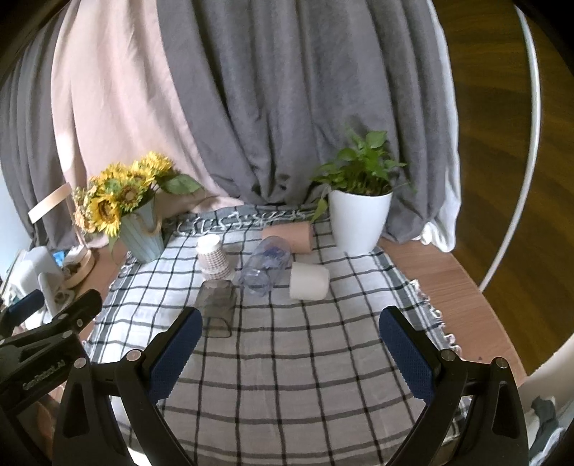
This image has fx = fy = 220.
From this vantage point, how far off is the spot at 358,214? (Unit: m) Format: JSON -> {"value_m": 0.427}
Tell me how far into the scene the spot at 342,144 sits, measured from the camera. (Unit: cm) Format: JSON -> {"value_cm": 52.1}
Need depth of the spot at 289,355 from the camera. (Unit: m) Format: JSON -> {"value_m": 0.310}
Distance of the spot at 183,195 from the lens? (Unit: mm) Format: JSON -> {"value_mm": 593}
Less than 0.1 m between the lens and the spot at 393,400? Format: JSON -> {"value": false}
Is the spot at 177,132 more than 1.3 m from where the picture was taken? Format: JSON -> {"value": false}
